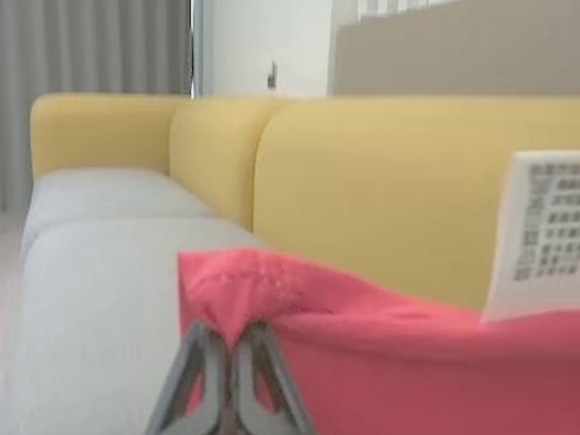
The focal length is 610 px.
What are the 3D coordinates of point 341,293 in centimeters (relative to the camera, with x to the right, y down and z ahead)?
(1.1, 1.6, 12.8)

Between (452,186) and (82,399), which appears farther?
(452,186)

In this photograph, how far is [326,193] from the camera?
129.0 centimetres

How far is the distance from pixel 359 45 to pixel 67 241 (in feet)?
3.355

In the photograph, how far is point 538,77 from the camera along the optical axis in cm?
119.8

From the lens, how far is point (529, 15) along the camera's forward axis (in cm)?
122.2

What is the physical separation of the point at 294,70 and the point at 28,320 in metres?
1.605

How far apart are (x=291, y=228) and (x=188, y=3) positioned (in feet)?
9.086

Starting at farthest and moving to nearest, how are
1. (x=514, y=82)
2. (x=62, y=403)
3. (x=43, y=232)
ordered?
1. (x=43, y=232)
2. (x=514, y=82)
3. (x=62, y=403)

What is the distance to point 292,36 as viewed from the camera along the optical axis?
2290 millimetres

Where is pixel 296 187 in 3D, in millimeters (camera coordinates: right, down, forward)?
(12, -67, 1439)

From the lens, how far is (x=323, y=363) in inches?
4.75

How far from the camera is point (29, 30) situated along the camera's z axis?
3489mm

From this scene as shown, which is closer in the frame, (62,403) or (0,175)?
(62,403)

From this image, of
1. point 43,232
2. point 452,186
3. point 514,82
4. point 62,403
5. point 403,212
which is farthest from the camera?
point 43,232

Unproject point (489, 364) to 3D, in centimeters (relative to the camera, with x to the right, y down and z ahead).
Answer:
(4.2, 3.2, 13.2)

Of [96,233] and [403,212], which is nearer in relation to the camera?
[403,212]

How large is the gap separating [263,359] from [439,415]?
53 millimetres

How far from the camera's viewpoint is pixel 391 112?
1.144 meters

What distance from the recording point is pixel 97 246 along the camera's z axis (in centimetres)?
124.0

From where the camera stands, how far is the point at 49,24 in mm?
3521

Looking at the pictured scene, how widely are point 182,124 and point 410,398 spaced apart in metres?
2.564

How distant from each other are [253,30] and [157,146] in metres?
0.669
